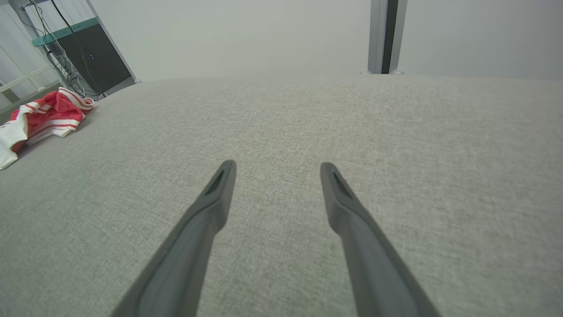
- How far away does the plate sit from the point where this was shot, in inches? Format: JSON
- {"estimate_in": null}
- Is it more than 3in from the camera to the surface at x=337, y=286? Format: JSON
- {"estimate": true}
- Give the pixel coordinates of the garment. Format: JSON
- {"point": [42, 116]}
